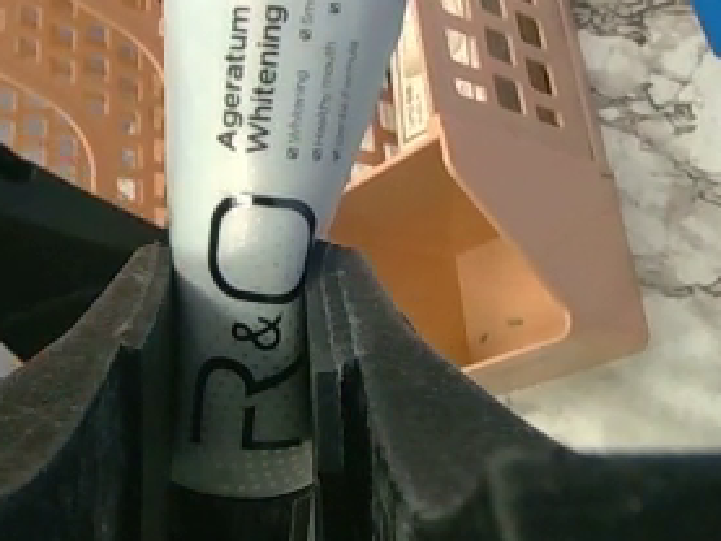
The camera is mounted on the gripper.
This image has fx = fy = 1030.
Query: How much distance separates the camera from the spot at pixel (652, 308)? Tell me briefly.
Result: 36.6 cm.
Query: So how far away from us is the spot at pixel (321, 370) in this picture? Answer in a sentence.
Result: I'd estimate 9.9 cm.
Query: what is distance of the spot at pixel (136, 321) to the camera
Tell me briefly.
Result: Somewhere near 11.1 cm.
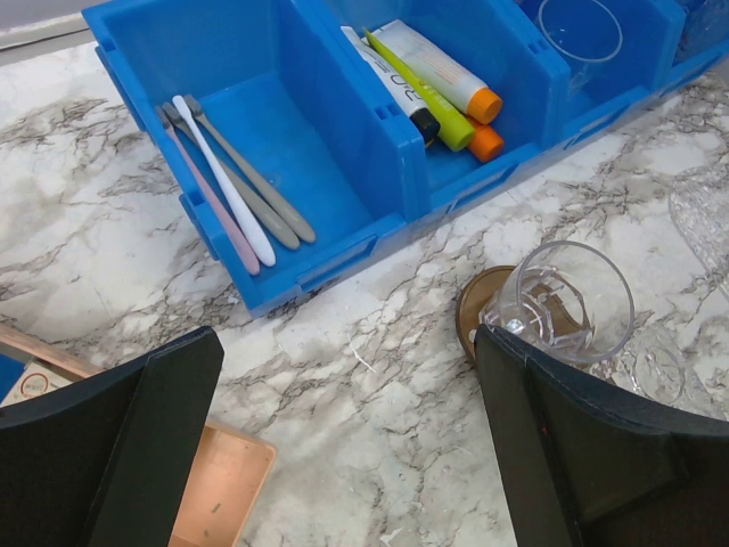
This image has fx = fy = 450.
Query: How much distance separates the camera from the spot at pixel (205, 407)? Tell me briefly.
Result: 13.5 cm.
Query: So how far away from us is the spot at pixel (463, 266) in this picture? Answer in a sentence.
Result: I'd estimate 41.6 cm.
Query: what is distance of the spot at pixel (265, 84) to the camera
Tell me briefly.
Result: Somewhere near 44.1 cm.
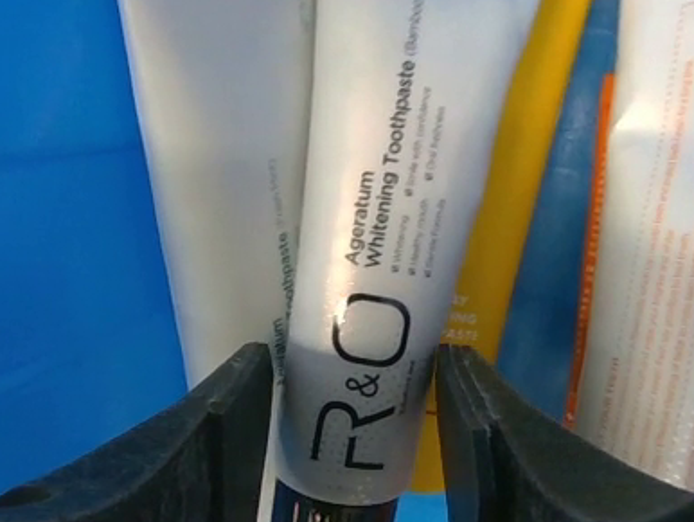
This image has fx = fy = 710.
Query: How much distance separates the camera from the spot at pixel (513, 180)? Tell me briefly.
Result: 15.8 cm.
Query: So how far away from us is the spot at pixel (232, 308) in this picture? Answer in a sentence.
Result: I'd estimate 15.3 cm.
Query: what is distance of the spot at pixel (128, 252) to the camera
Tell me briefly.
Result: Somewhere near 13.8 cm.
